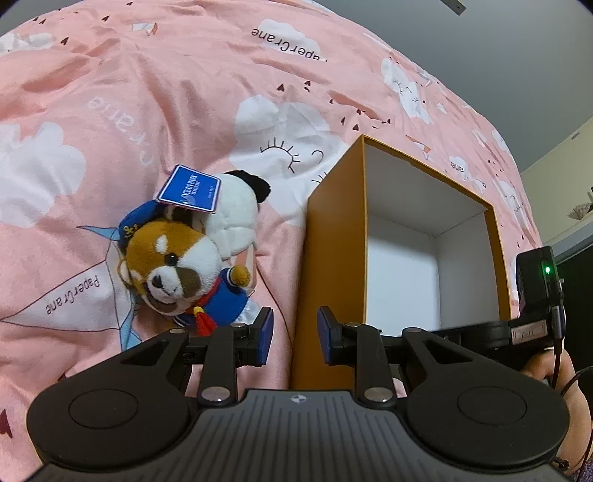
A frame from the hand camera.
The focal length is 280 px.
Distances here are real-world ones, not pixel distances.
Prompt: How far does the point at (460, 225) sit from the point at (280, 12)?
Response: Roughly 57.8 cm.

Prompt: what's the real distance the point at (401, 115) to the point at (419, 244)
Response: Roughly 35.0 cm.

Prompt: From the camera, how far is the point at (280, 12)?
Response: Roughly 45.7 cm.

